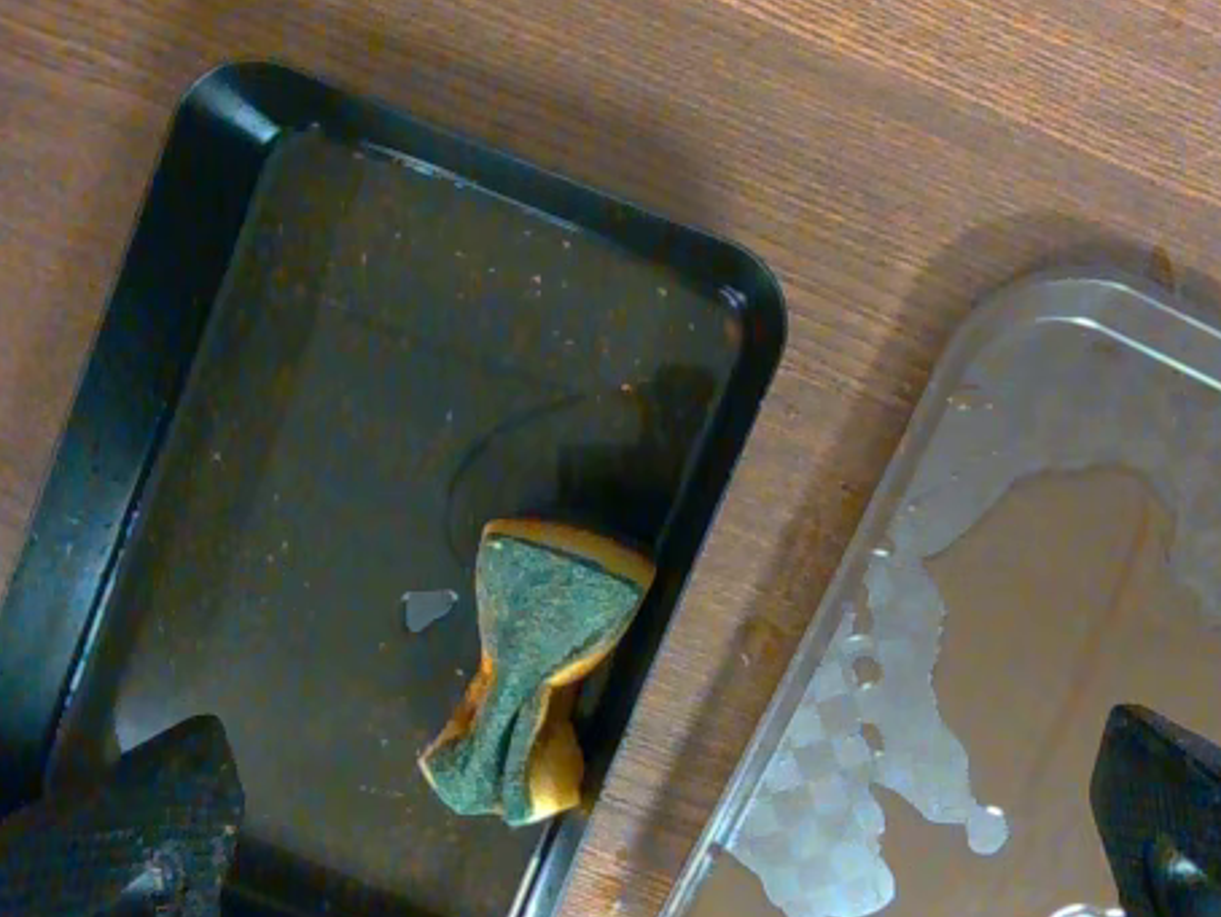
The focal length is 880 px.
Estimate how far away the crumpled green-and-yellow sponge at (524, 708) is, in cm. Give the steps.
Real size ≈ 9.3 cm
Endpoints: (494, 815), (575, 528)
Size in pixels = √((575 - 494)² + (815 - 528)²) = 298 px
Distance from the camera = focal length × real size / size in pixels = 880 × 9.3 / 298 = 27.5 cm
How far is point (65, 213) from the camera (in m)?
0.29
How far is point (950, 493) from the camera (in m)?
0.29
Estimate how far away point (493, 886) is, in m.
0.30
